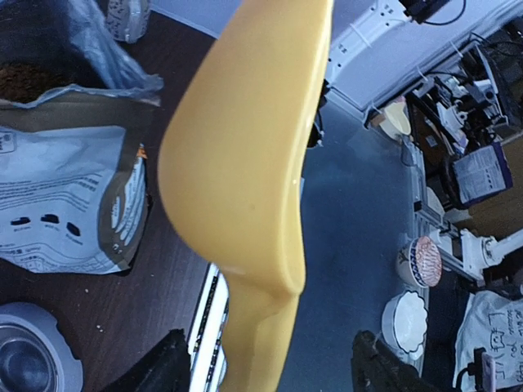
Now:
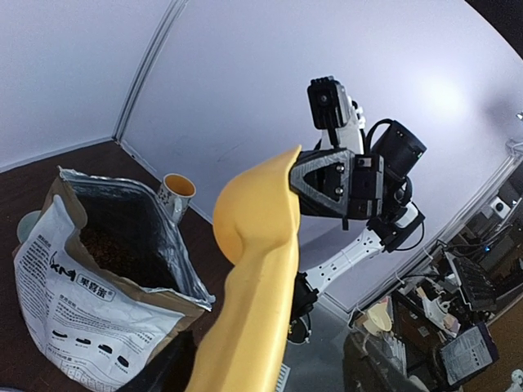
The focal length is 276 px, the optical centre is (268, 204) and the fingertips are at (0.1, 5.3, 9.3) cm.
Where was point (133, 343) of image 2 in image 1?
[76, 198]
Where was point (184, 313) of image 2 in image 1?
[121, 124]
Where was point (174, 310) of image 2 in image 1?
[104, 125]
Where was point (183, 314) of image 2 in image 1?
[122, 128]
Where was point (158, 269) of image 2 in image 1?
[78, 71]
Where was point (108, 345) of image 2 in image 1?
[51, 212]
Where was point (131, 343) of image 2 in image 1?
[74, 199]
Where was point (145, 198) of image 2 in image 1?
out of view
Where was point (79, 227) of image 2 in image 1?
out of view
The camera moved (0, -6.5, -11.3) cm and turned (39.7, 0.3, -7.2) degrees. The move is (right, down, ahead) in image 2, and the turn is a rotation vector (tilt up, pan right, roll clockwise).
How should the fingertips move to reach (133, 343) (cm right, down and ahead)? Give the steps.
Match in image 1: (76, 198)
Lens distortion: large, but it mostly cancels out here
With the camera's turn undone = (76, 198) rotated by (-39.7, -0.3, 7.2) degrees = (18, 388)
Disparity in x = 18 - 133 = -115 px
Pixels from centre = 18 - 268 = -250 px
Depth = (focal length * move right - pixels from centre * move ahead) / disparity = (276 * 0 - (-250) * (-11.3)) / (-115) = (0 - 2825) / (-115) = -2825 / (-115) = 24.6 cm
Right of the camera ~ -14.6 cm
Down from the camera ~ 15.0 cm
From the fingertips = (right, down, depth) - fingertips = (-14.6, 15.0, 24.6) - (0.1, 5.3, 9.3) = (-14.7, 9.7, 15.3) cm
Is that point where the fingertips would close? no
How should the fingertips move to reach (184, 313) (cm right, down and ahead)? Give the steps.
Match in image 1: (121, 124)
Lens distortion: large, but it mostly cancels out here
With the camera's turn undone = (121, 124) rotated by (-39.7, -0.3, 7.2) degrees = (114, 304)
Disparity in x = 114 - 184 = -70 px
Pixels from centre = 114 - 268 = -154 px
Depth = (focal length * move right - pixels from centre * move ahead) / disparity = (276 * 0 - (-154) * (-11.3)) / (-70) = (0 - 1740.2) / (-70) = -1740.2 / (-70) = 24.9 cm
Right of the camera ~ -8.4 cm
Down from the camera ~ 10.8 cm
From the fingertips = (right, down, depth) - fingertips = (-8.4, 10.8, 24.9) - (0.1, 5.3, 9.3) = (-8.5, 5.5, 15.6) cm
Is that point where the fingertips would close? no
